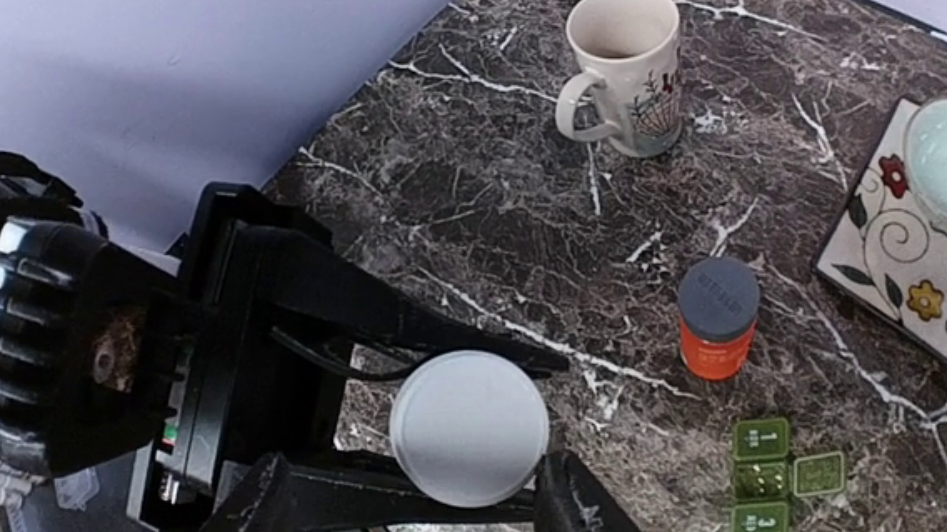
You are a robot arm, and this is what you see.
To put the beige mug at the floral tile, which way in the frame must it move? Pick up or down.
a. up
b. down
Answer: b
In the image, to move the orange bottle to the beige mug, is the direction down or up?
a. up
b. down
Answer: a
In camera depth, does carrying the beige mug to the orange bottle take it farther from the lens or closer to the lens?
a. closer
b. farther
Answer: a
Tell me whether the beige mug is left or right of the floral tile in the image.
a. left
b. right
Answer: a
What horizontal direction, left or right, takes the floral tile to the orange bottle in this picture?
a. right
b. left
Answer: b
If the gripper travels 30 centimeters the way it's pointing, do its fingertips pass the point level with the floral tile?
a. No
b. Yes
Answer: b
